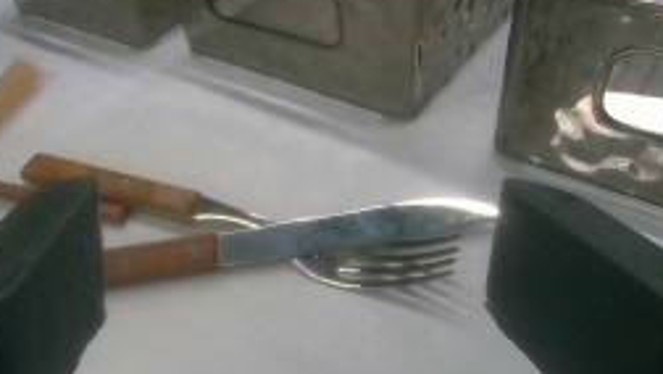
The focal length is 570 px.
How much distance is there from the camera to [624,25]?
0.609ft

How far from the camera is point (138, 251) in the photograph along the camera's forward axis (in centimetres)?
21.2

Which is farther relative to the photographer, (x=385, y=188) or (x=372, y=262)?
(x=385, y=188)

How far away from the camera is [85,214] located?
0.085m

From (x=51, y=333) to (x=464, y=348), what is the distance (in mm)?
147

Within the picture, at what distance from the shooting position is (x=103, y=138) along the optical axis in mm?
283

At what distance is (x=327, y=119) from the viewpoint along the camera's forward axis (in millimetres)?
278

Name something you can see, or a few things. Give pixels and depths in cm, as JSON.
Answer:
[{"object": "knife", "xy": [285, 240], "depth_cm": 21.7}, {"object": "fork", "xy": [240, 217], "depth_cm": 23.6}]

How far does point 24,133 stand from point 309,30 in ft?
0.537

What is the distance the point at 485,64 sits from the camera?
0.298 meters

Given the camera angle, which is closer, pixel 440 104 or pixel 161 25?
pixel 440 104

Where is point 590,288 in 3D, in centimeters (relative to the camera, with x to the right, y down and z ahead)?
(3.4, 1.3, 8.2)

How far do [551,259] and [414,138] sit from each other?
17.8cm

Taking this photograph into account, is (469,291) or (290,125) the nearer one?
(469,291)

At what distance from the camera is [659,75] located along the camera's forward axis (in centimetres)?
27.7

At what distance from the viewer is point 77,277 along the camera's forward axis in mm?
81

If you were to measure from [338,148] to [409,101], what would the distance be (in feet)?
0.125

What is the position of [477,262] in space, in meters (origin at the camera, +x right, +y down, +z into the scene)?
(0.051, 0.027, 0.215)
